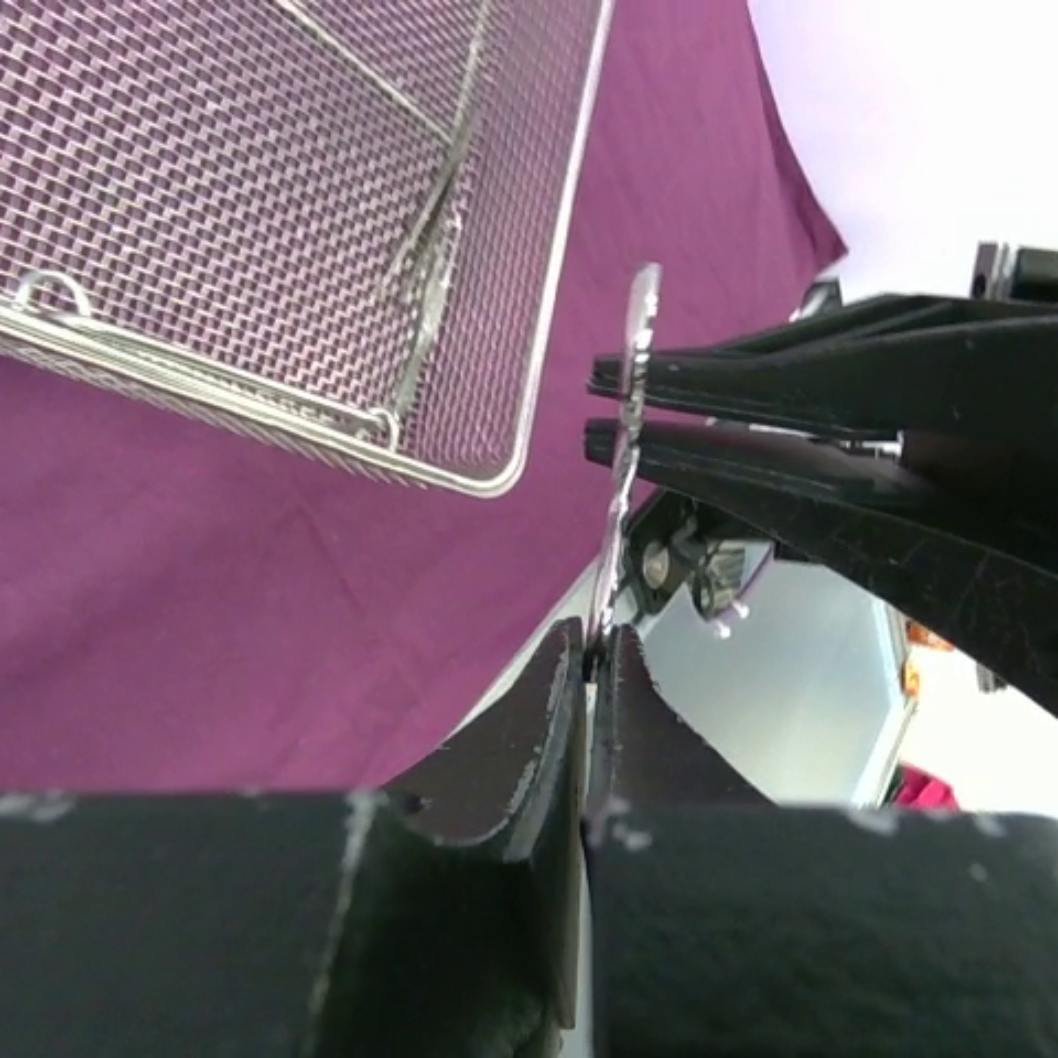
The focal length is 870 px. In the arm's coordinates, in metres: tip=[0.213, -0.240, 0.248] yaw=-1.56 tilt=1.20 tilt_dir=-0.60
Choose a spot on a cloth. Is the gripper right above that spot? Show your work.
Cloth: at (179, 607)
Going straight down, the gripper lands at: (42, 581)
Error right in the image: about 0.046 m
Error up in the image: about -0.011 m
Image right, in the arm's axes = (cos(yaw), sin(yaw)) = (cos(-1.56), sin(-1.56)) = (0.011, -1.000)
Image up, in the arm's axes = (-sin(yaw), cos(yaw)) = (1.000, 0.011)
Move = error right * image right + error up * image up = 0.046 * (0.011, -1.000) + (-0.011) * (1.000, 0.011) = (-0.010, -0.046) m
Target = tip + move = (0.213, -0.240) + (-0.010, -0.046) = (0.203, -0.286) m
Distance to move = sqrt((-0.010)^2 + (-0.046)^2) = 0.047 m
Lined up (within 0.02 m)? 0.047 >= 0.02, so no
